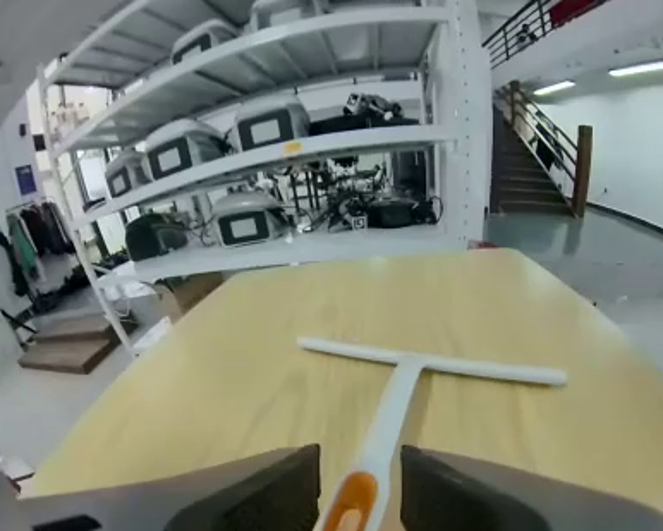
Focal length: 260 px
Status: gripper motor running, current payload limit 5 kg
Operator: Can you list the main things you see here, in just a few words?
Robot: Squeegee, table, shelving unit, staircase, hanging clothes.
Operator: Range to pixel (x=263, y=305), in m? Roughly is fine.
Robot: 0.39 m
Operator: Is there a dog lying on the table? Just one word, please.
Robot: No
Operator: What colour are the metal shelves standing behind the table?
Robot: The shelves are white.
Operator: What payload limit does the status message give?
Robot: The status message gives a payload limit of 5 kg.
